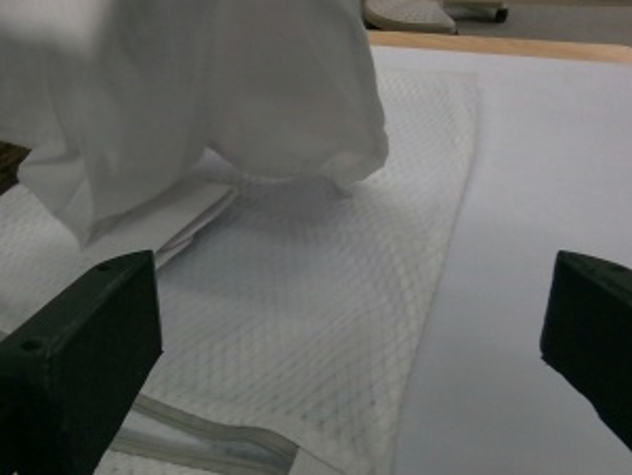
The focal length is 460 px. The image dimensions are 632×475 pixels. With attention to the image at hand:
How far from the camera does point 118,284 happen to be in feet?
0.26

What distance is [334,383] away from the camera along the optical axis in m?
0.19

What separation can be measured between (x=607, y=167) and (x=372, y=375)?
20.1 cm

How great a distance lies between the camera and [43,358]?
60mm

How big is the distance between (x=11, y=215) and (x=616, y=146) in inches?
15.20

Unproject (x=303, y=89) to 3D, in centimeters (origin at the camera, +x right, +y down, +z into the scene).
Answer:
(-0.6, -7.1, 21.8)

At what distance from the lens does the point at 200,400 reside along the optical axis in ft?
0.62

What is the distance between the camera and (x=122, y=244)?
235 mm

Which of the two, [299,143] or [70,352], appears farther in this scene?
[299,143]

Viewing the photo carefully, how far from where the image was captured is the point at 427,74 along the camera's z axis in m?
0.37

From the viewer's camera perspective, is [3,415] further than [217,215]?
No

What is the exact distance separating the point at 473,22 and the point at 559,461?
1824mm

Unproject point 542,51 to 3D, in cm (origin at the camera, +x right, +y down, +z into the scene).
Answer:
(21.2, -17.4, 42.8)

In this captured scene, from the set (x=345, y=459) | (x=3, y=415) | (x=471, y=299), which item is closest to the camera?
(x=3, y=415)

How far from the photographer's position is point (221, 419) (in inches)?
7.17

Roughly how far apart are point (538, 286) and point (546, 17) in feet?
6.04

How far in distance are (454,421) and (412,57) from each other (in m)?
0.32

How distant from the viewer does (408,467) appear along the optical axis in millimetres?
165

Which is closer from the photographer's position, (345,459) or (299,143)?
(345,459)

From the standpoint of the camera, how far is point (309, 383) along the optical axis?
0.623 ft

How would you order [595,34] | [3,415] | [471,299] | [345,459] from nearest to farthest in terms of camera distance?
[3,415] → [345,459] → [471,299] → [595,34]

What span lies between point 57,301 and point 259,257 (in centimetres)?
17.1

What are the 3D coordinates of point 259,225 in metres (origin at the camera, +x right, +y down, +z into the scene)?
(-0.032, -0.007, 0.261)
